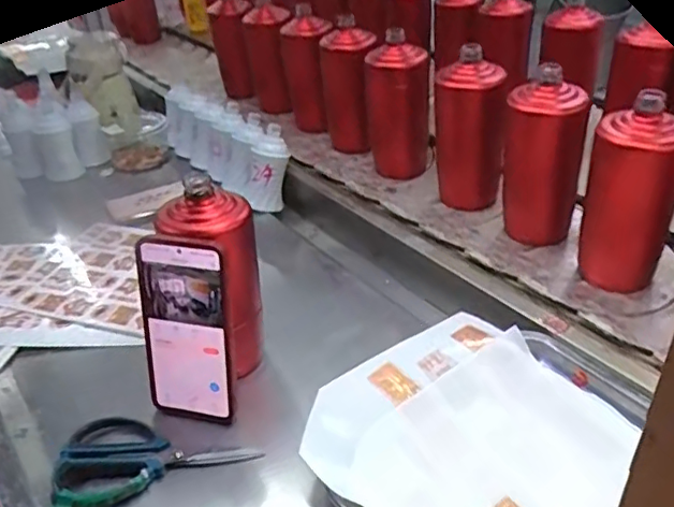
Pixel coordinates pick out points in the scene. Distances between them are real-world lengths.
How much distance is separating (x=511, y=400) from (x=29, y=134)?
0.913m

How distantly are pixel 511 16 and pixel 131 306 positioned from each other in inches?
30.68

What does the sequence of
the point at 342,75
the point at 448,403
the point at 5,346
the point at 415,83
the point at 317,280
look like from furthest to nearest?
the point at 342,75, the point at 415,83, the point at 317,280, the point at 5,346, the point at 448,403

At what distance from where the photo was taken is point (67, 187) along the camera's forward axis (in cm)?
110.3

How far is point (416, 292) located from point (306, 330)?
0.134 metres

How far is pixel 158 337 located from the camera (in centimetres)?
55.0

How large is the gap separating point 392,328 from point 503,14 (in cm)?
64.0

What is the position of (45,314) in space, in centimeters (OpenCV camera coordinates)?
(-32.2, 6.7, 69.1)

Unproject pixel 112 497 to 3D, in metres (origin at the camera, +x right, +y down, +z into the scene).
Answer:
(-0.175, 0.190, 0.487)

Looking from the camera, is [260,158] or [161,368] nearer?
[161,368]

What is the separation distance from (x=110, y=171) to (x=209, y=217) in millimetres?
630

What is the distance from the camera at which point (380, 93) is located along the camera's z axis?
0.892 meters

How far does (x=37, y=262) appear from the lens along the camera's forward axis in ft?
2.549

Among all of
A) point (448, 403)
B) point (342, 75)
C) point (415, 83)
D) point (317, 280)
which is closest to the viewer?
point (448, 403)

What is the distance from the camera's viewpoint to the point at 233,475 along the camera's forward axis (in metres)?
0.516

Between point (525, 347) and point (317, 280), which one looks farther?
point (317, 280)

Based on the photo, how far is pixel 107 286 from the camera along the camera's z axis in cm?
75.5

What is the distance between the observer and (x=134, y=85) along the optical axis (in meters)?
1.288

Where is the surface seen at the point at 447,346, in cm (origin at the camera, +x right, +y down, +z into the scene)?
(10.3, 8.7, 58.4)

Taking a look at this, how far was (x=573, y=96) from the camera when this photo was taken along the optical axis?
670mm

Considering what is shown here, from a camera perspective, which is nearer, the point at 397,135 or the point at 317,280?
the point at 317,280

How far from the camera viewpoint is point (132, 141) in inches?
44.49

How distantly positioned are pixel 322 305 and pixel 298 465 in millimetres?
227
